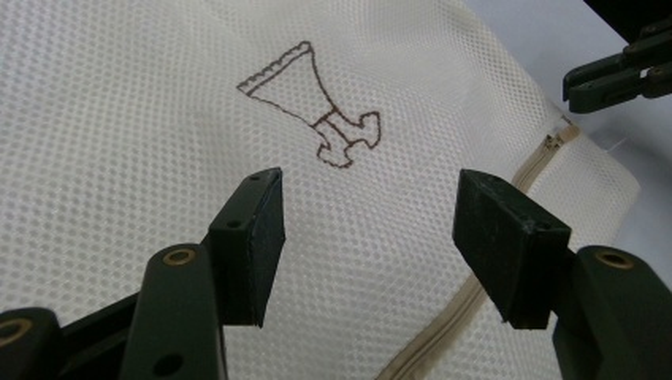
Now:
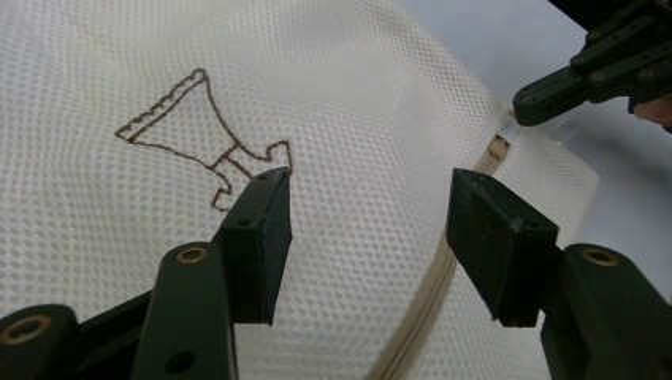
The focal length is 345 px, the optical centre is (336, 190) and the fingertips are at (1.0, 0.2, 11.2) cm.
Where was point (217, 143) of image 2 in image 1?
[318, 106]
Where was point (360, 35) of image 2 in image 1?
[432, 30]
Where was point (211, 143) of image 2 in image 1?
[312, 106]
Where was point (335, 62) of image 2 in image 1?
[412, 51]
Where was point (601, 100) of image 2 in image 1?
[657, 95]
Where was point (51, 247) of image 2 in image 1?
[181, 175]
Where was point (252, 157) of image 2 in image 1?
[347, 122]
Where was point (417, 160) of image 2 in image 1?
[482, 146]
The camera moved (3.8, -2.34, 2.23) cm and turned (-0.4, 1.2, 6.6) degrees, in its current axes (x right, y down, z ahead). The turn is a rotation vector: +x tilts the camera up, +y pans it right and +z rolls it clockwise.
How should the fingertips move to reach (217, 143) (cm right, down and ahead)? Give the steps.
In image 1: (318, 106)
Lens distortion: small
With the camera's turn undone = (318, 106) rotated by (0.4, -1.2, -6.6) degrees = (301, 106)
Shift in x = 301 - 217 = 84 px
Pixels from centre = 301 - 336 = -35 px
Depth = (focal length × move right - pixels from centre × move ahead) / shift = (345 × 3.8 - (-35) × 2.23) / 84 = (1311 - (-78.05)) / 84 = 1389.05 / 84 = 16.5 cm
Right of the camera = (x - centre x) × depth / focal length = (217 - 336) × 16.5 / 345 = -5.7 cm
Down from the camera = (y - centre y) × depth / focal length = (143 - 190) × 16.5 / 345 = -2.2 cm
Offset = (right, down, depth) - fingertips = (-5.7, -2.2, 16.5) - (1.0, 0.2, 11.2) = (-6.7, -2.4, 5.3) cm
Between the fingers? no
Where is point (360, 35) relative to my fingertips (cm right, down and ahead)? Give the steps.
In image 1: (432, 30)
Lens distortion: small
With the camera's turn undone = (432, 30) rotated by (0.4, -1.2, -6.6) degrees = (406, 18)
Shift in x = 406 - 360 = 46 px
Pixels from centre = 406 - 336 = 70 px
Depth = (focal length × move right - pixels from centre × move ahead) / shift = (345 × 3.8 - 70 × 2.23) / 46 = (1311 - 156.1) / 46 = 1154.9 / 46 = 25.1 cm
Right of the camera = (x - centre x) × depth / focal length = (360 - 336) × 25.1 / 345 = 1.7 cm
Down from the camera = (y - centre y) × depth / focal length = (35 - 190) × 25.1 / 345 = -11.3 cm
Offset = (right, down, depth) - fingertips = (1.7, -11.3, 25.1) - (1.0, 0.2, 11.2) = (0.7, -11.5, 13.9) cm
Between the fingers? no
